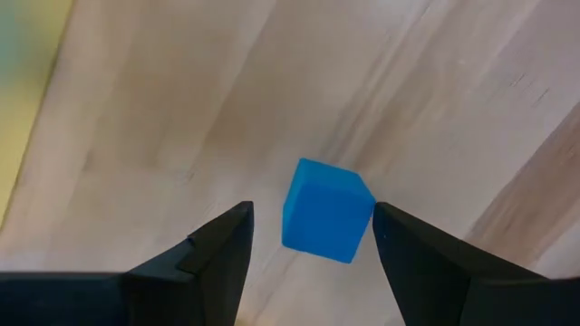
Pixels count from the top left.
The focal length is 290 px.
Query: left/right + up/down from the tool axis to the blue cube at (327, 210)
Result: Right by 0.003 m, then up by 0.003 m
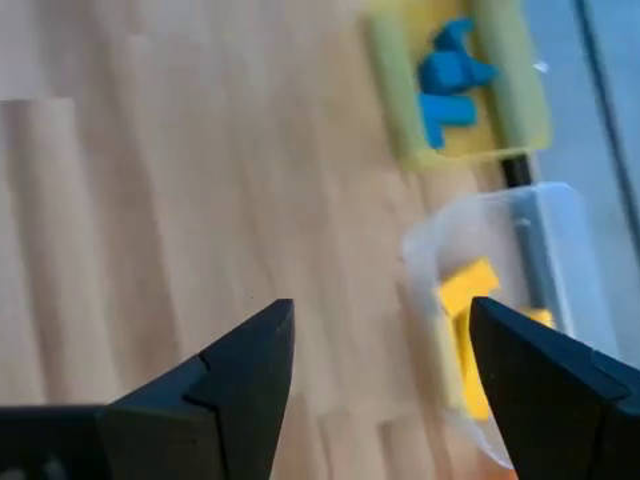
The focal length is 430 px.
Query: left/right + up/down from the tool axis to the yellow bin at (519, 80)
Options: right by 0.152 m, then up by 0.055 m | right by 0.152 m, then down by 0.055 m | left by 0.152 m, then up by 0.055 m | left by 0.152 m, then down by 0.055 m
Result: right by 0.152 m, then up by 0.055 m
